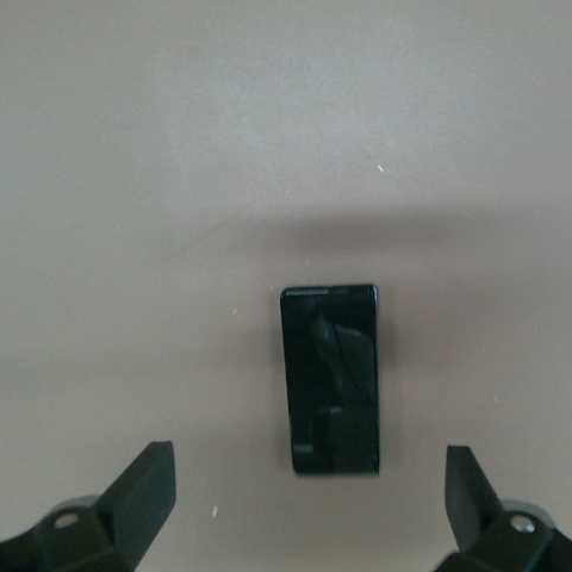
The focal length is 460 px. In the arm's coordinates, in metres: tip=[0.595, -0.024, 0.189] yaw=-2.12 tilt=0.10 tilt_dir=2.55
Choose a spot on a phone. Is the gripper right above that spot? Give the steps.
Phone: pixel (327, 321)
Where the gripper would land: (328, 317)
Gap right in the image ≈ -0.001 m
Gap up in the image ≈ -0.003 m
Image right, in the arm's axes = (cos(yaw), sin(yaw)) = (cos(-2.12), sin(-2.12)) = (-0.522, -0.853)
Image up, in the arm's axes = (-sin(yaw), cos(yaw)) = (0.853, -0.522)
Move = gap right * image right + gap up * image up = -0.001 * (-0.522, -0.853) + (-0.003) * (0.853, -0.522) = (-0.002, 0.002) m
Goal = tip + move = (0.595, -0.024) + (-0.002, 0.002) = (0.593, -0.022) m
Distance to move = sqrt((-0.002)^2 + 0.002^2) = 0.003 m
Lined up (within 0.02 m)? 0.003 < 0.02, so yes
